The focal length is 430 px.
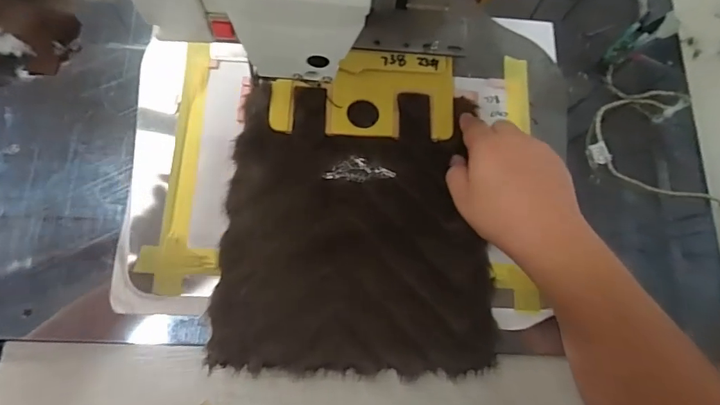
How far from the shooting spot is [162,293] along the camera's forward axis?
15.23 inches

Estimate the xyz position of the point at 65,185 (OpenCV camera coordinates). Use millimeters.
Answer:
(-281, -16, 413)

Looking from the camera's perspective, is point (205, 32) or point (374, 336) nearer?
point (205, 32)

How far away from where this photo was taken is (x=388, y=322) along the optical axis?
15.07 inches

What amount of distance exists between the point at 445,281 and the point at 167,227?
0.851 ft

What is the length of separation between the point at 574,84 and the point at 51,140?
0.547 metres

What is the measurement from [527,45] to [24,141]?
0.529 metres

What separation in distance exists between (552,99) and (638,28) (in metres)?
0.146

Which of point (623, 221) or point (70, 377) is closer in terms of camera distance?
point (70, 377)

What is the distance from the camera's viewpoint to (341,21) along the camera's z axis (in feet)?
0.938

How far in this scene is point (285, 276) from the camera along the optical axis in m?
0.383

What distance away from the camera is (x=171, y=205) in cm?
40.8

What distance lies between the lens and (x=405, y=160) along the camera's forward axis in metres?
0.424

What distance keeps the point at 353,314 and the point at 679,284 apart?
0.327m

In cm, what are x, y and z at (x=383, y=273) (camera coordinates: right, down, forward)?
(2.1, 6.4, 38.8)

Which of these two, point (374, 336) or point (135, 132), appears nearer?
point (374, 336)

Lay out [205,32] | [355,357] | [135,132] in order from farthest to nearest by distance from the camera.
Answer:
[135,132]
[355,357]
[205,32]

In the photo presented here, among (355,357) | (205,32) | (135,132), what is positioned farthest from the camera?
(135,132)

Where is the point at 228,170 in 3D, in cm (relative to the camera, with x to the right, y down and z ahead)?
(-12.4, -3.0, 41.0)

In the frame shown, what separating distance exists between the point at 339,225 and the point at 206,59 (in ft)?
0.739

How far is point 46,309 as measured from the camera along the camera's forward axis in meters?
0.505

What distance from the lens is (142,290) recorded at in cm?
38.5

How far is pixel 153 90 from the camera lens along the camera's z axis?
0.434 m
